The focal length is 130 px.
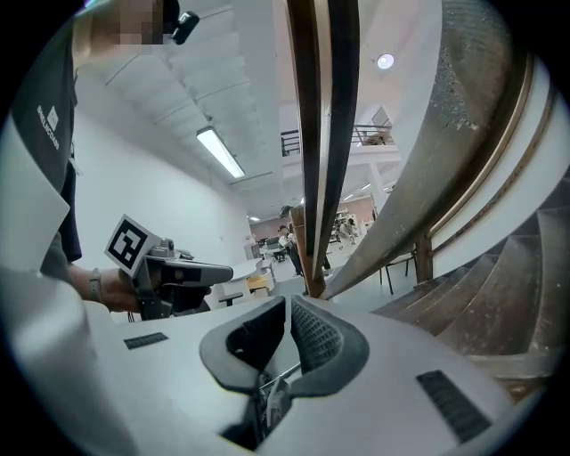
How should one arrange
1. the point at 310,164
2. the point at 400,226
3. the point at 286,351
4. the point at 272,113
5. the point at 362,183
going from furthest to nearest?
1. the point at 362,183
2. the point at 272,113
3. the point at 286,351
4. the point at 310,164
5. the point at 400,226

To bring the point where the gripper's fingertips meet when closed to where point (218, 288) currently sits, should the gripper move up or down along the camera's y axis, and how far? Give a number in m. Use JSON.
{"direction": "down", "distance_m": 0.737}

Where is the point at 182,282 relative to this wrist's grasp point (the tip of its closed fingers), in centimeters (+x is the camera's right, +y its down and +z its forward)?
(-14.6, 2.6, 5.3)

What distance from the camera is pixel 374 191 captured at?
10.448 ft

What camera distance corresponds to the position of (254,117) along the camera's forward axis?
1.45 meters

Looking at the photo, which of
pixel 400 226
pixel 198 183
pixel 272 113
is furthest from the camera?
pixel 198 183

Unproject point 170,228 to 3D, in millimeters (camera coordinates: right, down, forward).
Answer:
(-1220, 2, 1154)

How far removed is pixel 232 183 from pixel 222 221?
1.27 metres

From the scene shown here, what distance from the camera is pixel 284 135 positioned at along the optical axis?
11.001ft

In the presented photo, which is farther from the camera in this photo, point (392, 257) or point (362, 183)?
point (362, 183)

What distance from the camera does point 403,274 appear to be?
1.71 metres

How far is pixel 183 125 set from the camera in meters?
1.15

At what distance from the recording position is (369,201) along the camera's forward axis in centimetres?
411.8

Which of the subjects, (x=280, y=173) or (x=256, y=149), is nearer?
(x=256, y=149)

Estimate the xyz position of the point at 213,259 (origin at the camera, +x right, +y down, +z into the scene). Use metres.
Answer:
(-1.092, 0.463, 1.820)

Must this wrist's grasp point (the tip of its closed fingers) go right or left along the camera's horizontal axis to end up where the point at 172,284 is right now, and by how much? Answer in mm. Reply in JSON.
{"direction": "left", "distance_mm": 160}

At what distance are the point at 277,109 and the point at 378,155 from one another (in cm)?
316.8

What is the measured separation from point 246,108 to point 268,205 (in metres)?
3.07

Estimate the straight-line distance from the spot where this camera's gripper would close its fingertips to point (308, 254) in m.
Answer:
1.03

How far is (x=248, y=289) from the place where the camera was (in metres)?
1.52

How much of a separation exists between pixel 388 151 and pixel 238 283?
461.5 centimetres

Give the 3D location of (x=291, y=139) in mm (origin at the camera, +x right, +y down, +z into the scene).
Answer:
(115, -2453, 3339)

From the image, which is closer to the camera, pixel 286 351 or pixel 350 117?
pixel 350 117

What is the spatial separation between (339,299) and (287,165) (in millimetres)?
2971

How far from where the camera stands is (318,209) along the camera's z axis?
0.41m

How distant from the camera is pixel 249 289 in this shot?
156.0 cm

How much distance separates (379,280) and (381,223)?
7.814 feet
